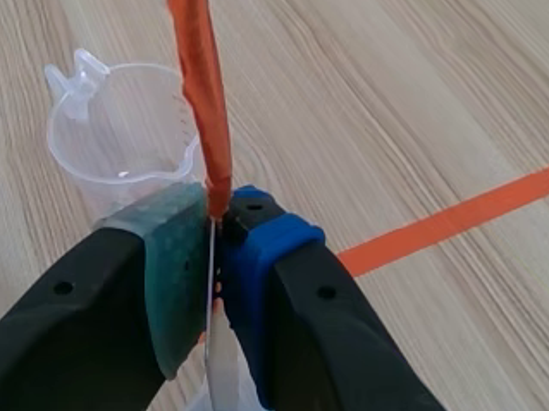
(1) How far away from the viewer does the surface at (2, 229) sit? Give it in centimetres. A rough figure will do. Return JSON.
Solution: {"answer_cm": 46}
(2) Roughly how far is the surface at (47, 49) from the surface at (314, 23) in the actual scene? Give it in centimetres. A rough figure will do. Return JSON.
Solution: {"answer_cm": 22}
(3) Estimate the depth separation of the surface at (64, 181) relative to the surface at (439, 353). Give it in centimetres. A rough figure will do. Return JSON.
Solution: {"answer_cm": 8}
